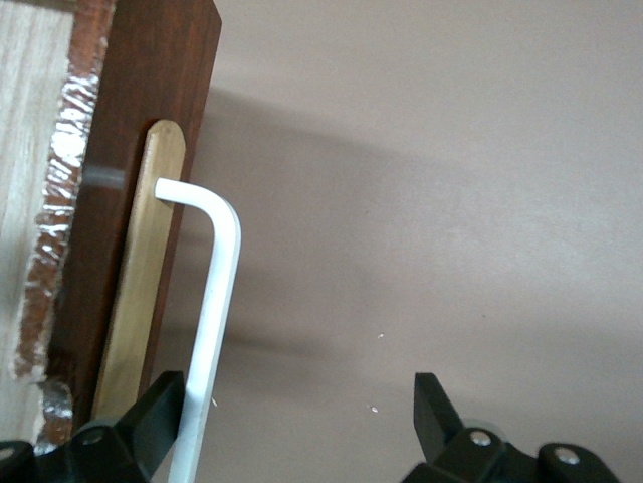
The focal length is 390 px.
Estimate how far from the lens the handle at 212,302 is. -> 13.4 centimeters
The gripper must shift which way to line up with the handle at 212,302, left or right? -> left
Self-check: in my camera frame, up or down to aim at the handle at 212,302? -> up
